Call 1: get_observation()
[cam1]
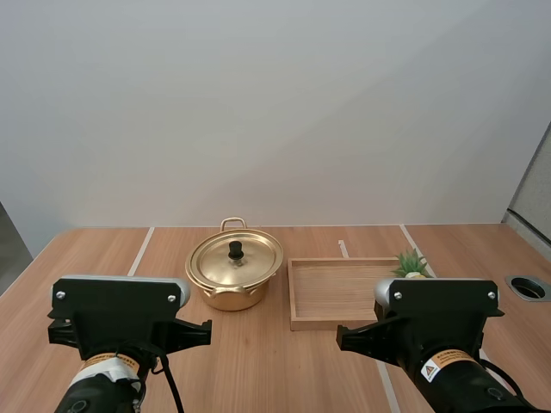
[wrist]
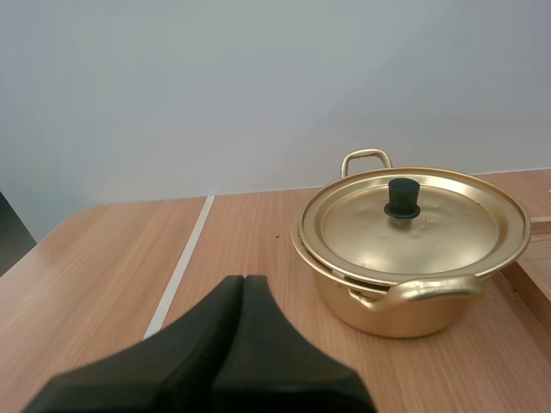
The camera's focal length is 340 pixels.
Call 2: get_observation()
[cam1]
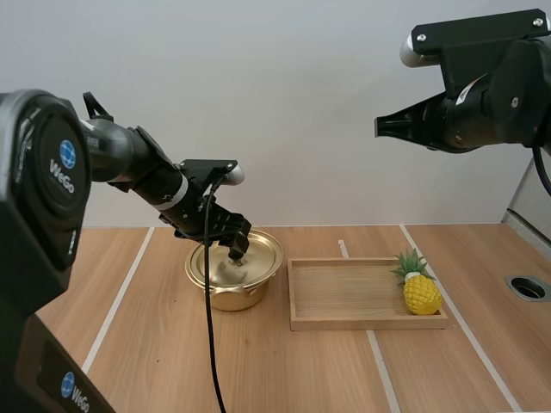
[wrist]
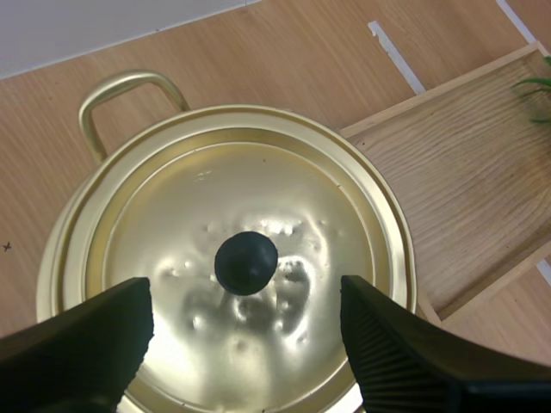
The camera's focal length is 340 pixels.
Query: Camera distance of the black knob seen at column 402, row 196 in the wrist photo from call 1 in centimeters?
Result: 25.4 cm.
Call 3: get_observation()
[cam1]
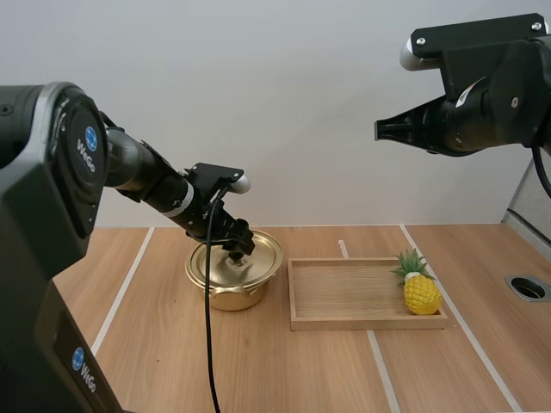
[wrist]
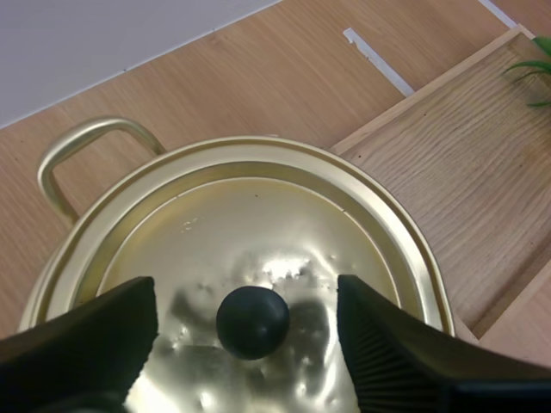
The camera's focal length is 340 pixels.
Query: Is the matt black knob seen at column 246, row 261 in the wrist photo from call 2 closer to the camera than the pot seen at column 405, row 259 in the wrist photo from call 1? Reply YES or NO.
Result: YES.
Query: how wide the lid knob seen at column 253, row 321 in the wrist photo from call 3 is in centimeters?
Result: 2.6 cm.
